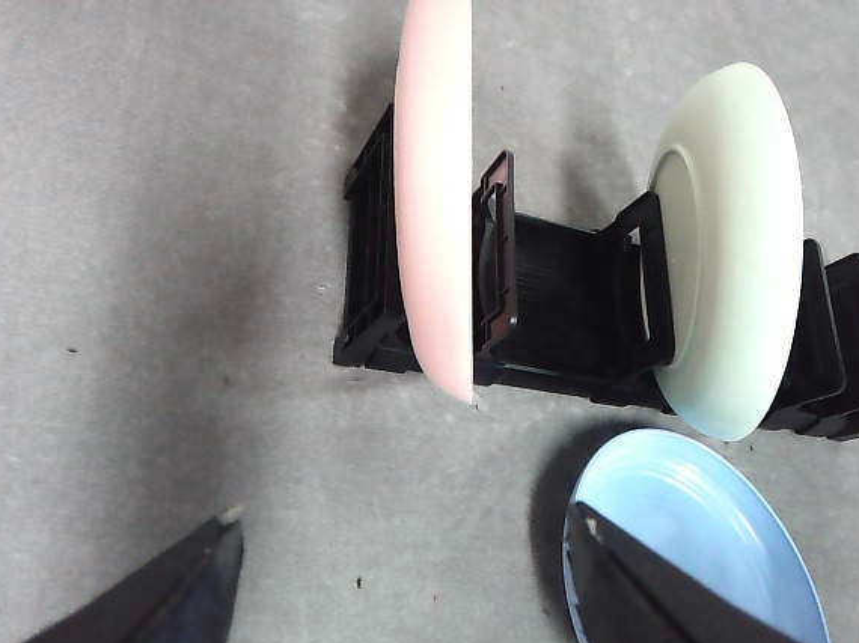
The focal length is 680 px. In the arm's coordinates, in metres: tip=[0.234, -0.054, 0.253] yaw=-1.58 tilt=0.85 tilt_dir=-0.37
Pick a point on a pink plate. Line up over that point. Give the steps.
Pink plate: at (433, 198)
Going straight down, the gripper lands at: (223, 615)
Error right in the image ~ 0.034 m
Error up in the image ~ 0.126 m
Image right, in the arm's axes = (cos(yaw), sin(yaw)) = (cos(-1.58), sin(-1.58)) = (-0.009, -1.000)
Image up, in the arm's axes = (-sin(yaw), cos(yaw)) = (1.000, -0.009)
Move = error right * image right + error up * image up = 0.034 * (-0.009, -1.000) + 0.126 * (1.000, -0.009) = (0.126, -0.035) m
New position = tip + move = (0.234, -0.054) + (0.126, -0.035) = (0.360, -0.089) m
Length of the move = sqrt(0.126**2 + (-0.035)**2) = 0.131 m
Lined up before moving (within 0.02 m)? 0.131 >= 0.02, so no
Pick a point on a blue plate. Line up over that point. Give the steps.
Blue plate: at (696, 527)
Going straight down, the gripper lands at: (223, 615)
Error right in the image ~ 0.288 m
Error up in the image ~ 0.059 m
Image right, in the arm's axes = (cos(yaw), sin(yaw)) = (cos(-1.58), sin(-1.58)) = (-0.009, -1.000)
Image up, in the arm's axes = (-sin(yaw), cos(yaw)) = (1.000, -0.009)
Move = error right * image right + error up * image up = 0.288 * (-0.009, -1.000) + 0.059 * (1.000, -0.009) = (0.056, -0.289) m
New position = tip + move = (0.234, -0.054) + (0.056, -0.289) = (0.290, -0.343) m
Length of the move = sqrt(0.056**2 + (-0.289)**2) = 0.294 m
Lined up before moving (within 0.02 m)? 0.294 >= 0.02, so no
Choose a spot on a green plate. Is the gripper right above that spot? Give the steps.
Green plate: at (727, 243)
Going straight down, the gripper lands at: (223, 615)
Error right in the image ~ 0.178 m
Error up in the image ~ 0.148 m
Image right, in the arm's axes = (cos(yaw), sin(yaw)) = (cos(-1.58), sin(-1.58)) = (-0.009, -1.000)
Image up, in the arm's axes = (-sin(yaw), cos(yaw)) = (1.000, -0.009)
Move = error right * image right + error up * image up = 0.178 * (-0.009, -1.000) + 0.148 * (1.000, -0.009) = (0.146, -0.179) m
New position = tip + move = (0.234, -0.054) + (0.146, -0.179) = (0.380, -0.233) m
Length of the move = sqrt(0.146**2 + (-0.179)**2) = 0.231 m
Lined up (within 0.02 m)? 0.231 >= 0.02, so no
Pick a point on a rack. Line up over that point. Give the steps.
Rack: at (561, 301)
Going straight down, the gripper lands at: (223, 615)
Error right in the image ~ 0.191 m
Error up in the image ~ 0.195 m
Image right, in the arm's axes = (cos(yaw), sin(yaw)) = (cos(-1.58), sin(-1.58)) = (-0.009, -1.000)
Image up, in the arm's axes = (-sin(yaw), cos(yaw)) = (1.000, -0.009)
Move = error right * image right + error up * image up = 0.191 * (-0.009, -1.000) + 0.195 * (1.000, -0.009) = (0.193, -0.193) m
New position = tip + move = (0.234, -0.054) + (0.193, -0.193) = (0.427, -0.247) m
Length of the move = sqrt(0.193**2 + (-0.193)**2) = 0.273 m
Lined up before moving (within 0.02 m)? 0.273 >= 0.02, so no
